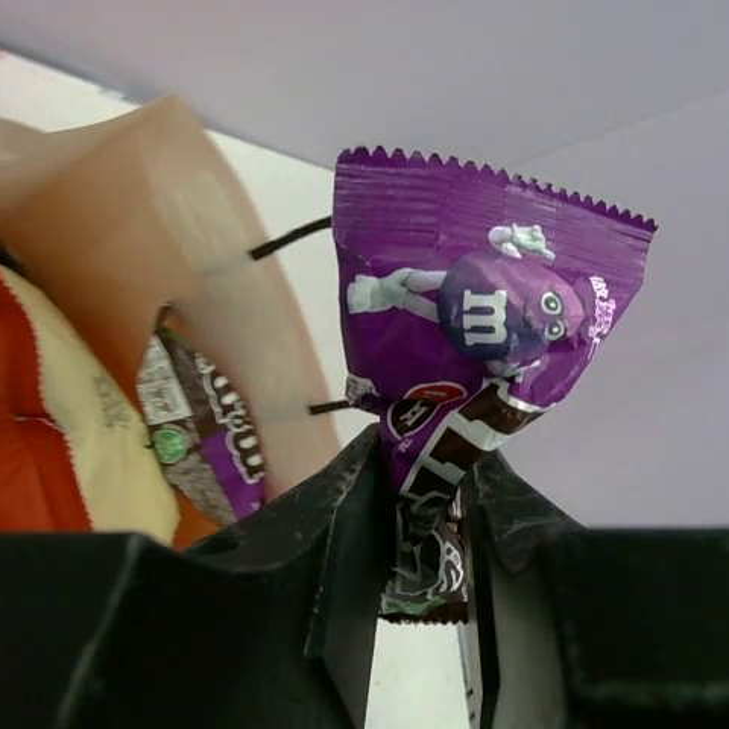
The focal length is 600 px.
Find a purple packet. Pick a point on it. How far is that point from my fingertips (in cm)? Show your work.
Where the fingertips would meet: pixel (425, 437), depth ≈ 14.9 cm
Purple packet: pixel (486, 281), depth ≈ 9.7 cm
Forward = object depth − fingertip depth = 9.7 − 14.9 = -5.2 cm
Right of the fingertips ≈ 1.2 cm
Down from the fingertips ≈ -3.1 cm
Distance = √(forward² + right² + down²) = √((-5.2)² + 1.2² + (-3.1)²) = 6.2 cm
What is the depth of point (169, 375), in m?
0.267
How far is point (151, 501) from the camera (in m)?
0.243
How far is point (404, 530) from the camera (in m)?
0.118
